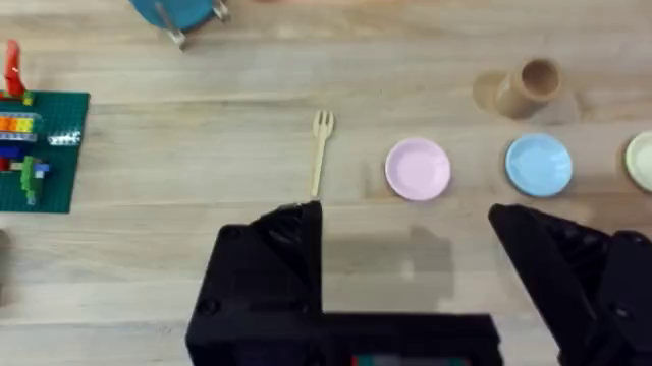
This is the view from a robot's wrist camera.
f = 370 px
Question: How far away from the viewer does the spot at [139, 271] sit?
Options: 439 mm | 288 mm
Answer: 439 mm

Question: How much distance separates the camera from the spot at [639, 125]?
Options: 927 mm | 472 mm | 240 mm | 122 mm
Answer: 472 mm

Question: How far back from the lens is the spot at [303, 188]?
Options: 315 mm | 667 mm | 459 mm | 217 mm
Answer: 459 mm

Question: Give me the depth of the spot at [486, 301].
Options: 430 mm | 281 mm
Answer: 430 mm

